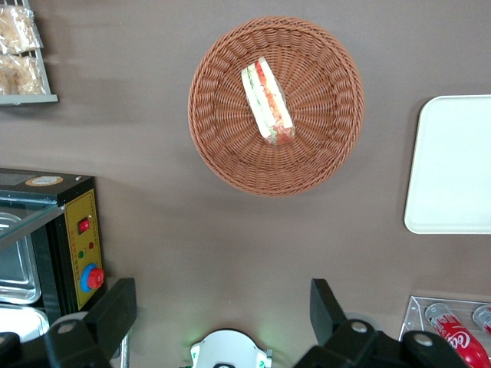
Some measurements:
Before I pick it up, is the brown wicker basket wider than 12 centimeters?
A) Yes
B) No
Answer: A
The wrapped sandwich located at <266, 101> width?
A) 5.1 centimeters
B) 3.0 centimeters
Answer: A
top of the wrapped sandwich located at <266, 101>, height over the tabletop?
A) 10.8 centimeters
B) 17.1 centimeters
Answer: A
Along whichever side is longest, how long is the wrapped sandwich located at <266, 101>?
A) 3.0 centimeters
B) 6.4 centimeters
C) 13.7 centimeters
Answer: C
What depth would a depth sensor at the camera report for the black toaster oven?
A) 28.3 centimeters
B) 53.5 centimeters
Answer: B
